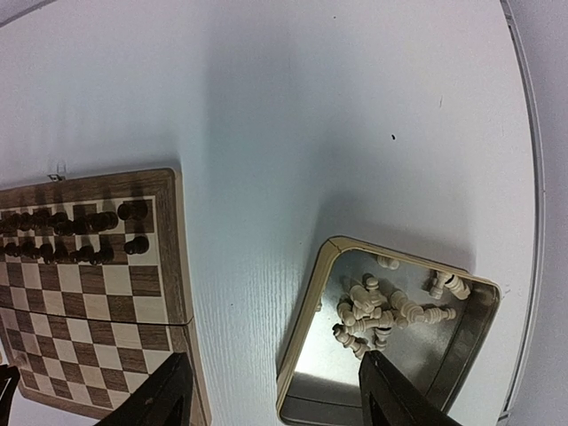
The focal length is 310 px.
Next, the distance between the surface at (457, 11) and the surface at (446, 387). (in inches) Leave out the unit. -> 17.1
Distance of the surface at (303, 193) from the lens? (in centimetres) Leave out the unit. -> 28.1
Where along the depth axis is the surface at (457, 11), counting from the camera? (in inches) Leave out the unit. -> 10.6
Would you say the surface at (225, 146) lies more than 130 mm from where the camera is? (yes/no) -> yes
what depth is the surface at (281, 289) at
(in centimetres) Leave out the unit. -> 28.6
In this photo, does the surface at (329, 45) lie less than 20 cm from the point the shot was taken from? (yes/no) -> no
